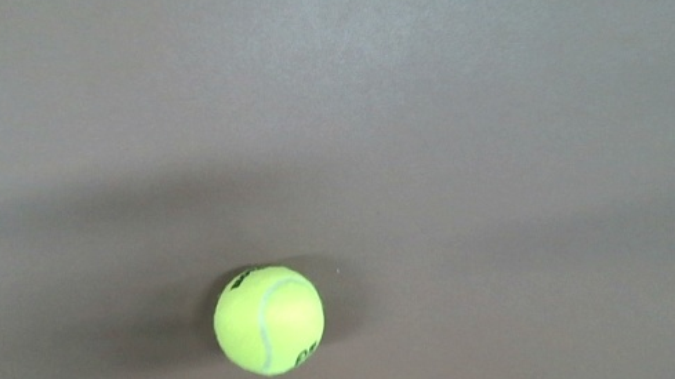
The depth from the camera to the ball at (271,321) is 32.5 cm.
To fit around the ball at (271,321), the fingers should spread 7.2 cm.
